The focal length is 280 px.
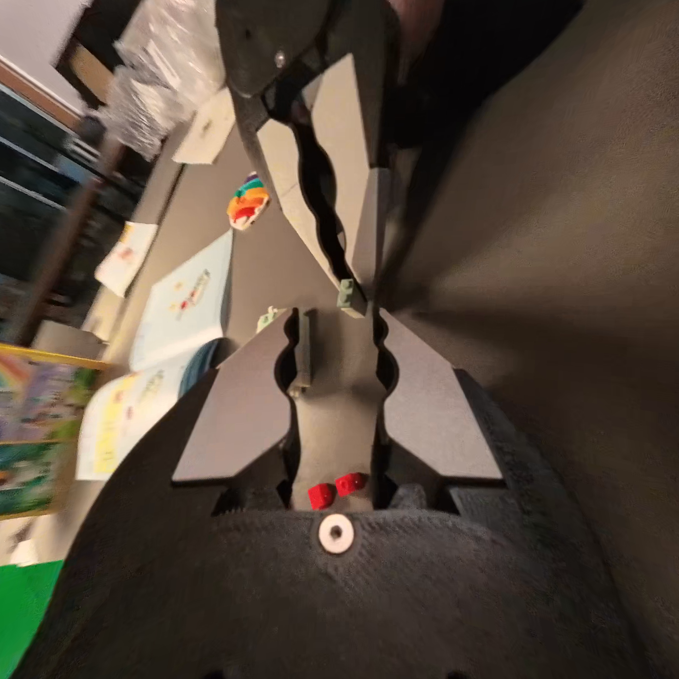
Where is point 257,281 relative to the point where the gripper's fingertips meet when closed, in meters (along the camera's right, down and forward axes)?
(-0.071, -0.035, 0.095)

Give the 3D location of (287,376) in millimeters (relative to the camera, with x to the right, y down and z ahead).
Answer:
(-19, 13, 104)

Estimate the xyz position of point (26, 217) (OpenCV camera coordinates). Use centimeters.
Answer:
(-480.9, -187.8, 437.9)

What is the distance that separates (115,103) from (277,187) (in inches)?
22.66

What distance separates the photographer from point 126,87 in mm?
483

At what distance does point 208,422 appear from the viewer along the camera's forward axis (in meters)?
0.075

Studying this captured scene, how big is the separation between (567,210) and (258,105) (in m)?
0.154

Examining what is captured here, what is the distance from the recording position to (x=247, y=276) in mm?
259

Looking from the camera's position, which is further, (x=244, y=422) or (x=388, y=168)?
(x=388, y=168)

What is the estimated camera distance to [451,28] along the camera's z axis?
147mm

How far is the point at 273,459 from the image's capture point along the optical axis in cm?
6.8

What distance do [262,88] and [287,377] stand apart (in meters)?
0.137

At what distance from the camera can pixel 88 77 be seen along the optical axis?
69.87 inches

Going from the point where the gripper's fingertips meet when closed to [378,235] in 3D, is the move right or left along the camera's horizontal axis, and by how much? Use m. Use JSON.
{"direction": "right", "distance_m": 0.019}

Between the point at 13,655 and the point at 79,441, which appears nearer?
the point at 13,655

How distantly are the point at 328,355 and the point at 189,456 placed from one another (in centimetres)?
11.7

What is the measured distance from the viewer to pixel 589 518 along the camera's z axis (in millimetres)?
94

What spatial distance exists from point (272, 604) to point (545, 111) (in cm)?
21.5

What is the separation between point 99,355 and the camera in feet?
1.541

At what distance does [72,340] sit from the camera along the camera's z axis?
0.478 metres

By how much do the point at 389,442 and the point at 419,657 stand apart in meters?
0.037

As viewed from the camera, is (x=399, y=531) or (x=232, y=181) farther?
(x=232, y=181)

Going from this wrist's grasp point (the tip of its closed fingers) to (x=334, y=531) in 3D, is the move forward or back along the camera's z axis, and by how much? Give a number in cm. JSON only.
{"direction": "back", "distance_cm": 10.0}

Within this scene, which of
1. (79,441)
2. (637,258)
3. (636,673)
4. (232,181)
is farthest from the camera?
(79,441)

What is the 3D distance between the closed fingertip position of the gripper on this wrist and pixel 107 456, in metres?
0.255

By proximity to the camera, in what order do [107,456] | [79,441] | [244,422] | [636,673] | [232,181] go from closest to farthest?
[636,673]
[244,422]
[107,456]
[232,181]
[79,441]

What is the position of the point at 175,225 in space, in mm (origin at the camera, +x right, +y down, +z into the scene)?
(-233, -163, 406)
